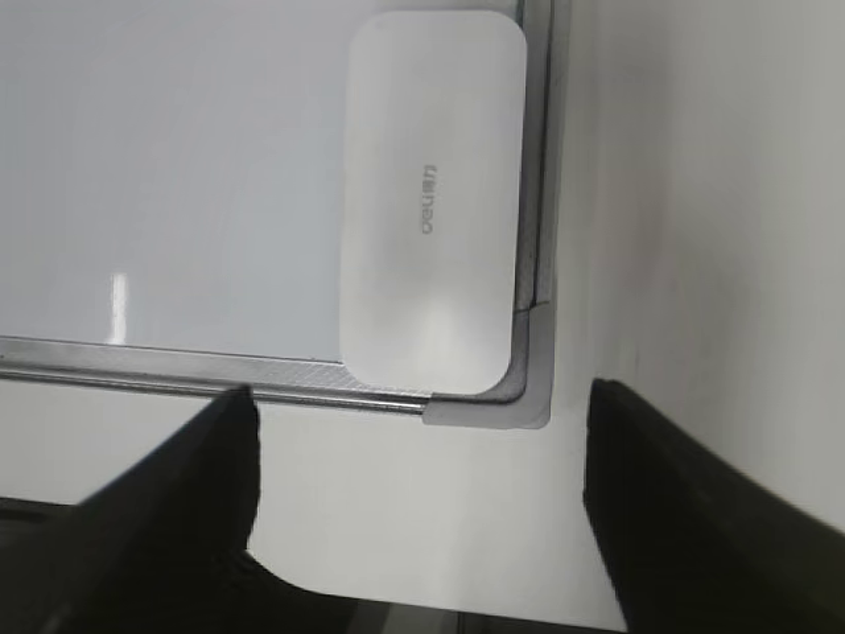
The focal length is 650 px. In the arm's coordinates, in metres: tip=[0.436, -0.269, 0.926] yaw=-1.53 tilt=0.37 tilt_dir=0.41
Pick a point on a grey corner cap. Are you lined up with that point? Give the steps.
Grey corner cap: pixel (528, 385)
Where the gripper would land: (456, 339)
Error right in the picture ~ 0.026 m
Error up in the picture ~ -0.018 m
Picture right, in the arm's axes = (cos(yaw), sin(yaw)) = (cos(-1.53), sin(-1.53)) = (0.041, -0.999)
Picture up, in the arm's axes = (-sin(yaw), cos(yaw)) = (0.999, 0.041)
Move = error right * picture right + error up * picture up = 0.026 * (0.041, -0.999) + (-0.018) * (0.999, 0.041) = (-0.017, -0.027) m
Target = tip + move = (0.436, -0.269) + (-0.017, -0.027) = (0.419, -0.296) m
Length of the move = sqrt((-0.017)**2 + (-0.027)**2) = 0.032 m
Lined up (within 0.02 m)? 0.032 >= 0.02, so no
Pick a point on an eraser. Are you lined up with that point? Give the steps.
Eraser: pixel (433, 202)
Where the gripper would land: (456, 339)
Error right in the picture ~ -0.008 m
Error up in the picture ~ 0.048 m
Picture right, in the arm's axes = (cos(yaw), sin(yaw)) = (cos(-1.53), sin(-1.53)) = (0.041, -0.999)
Picture up, in the arm's axes = (-sin(yaw), cos(yaw)) = (0.999, 0.041)
Move = error right * picture right + error up * picture up = -0.008 * (0.041, -0.999) + 0.048 * (0.999, 0.041) = (0.048, 0.010) m
Target = tip + move = (0.436, -0.269) + (0.048, 0.010) = (0.484, -0.259) m
Length of the move = sqrt(0.048**2 + 0.010**2) = 0.049 m
Lined up (within 0.02 m)? 0.049 >= 0.02, so no
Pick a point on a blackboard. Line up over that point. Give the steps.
Blackboard: pixel (172, 172)
Where the gripper would land: (456, 339)
Error right in the picture ~ -0.117 m
Error up in the picture ~ 0.064 m
Picture right, in the arm's axes = (cos(yaw), sin(yaw)) = (cos(-1.53), sin(-1.53)) = (0.041, -0.999)
Picture up, in the arm's axes = (-sin(yaw), cos(yaw)) = (0.999, 0.041)
Move = error right * picture right + error up * picture up = -0.117 * (0.041, -0.999) + 0.064 * (0.999, 0.041) = (0.059, 0.120) m
Target = tip + move = (0.436, -0.269) + (0.059, 0.120) = (0.495, -0.149) m
Length of the move = sqrt(0.059**2 + 0.120**2) = 0.134 m
Lined up before the move (within 0.02 m)? 0.134 >= 0.02, so no
